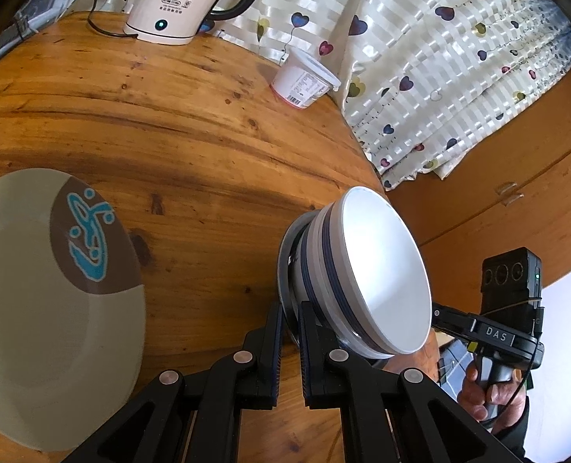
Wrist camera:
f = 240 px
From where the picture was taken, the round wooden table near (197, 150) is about 0.213 m away.
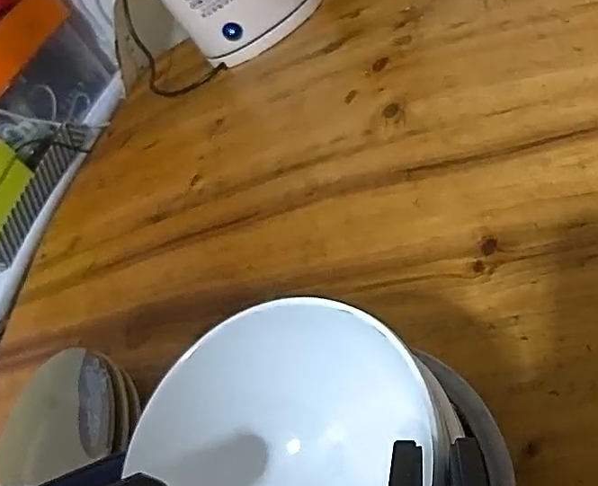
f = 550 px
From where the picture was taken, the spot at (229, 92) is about 0.512 m away.
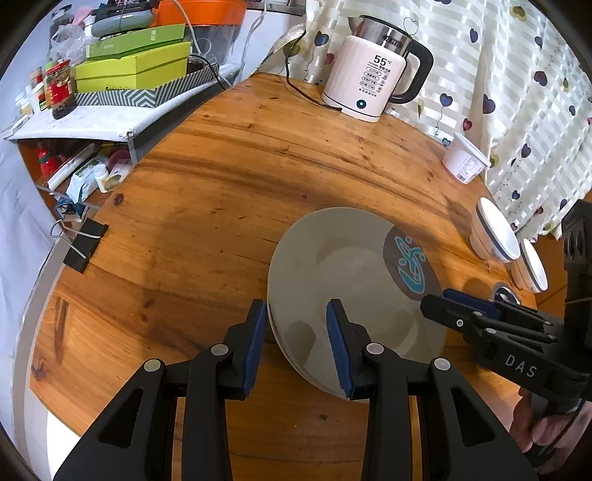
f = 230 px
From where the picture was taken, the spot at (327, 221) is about 0.164 m away.
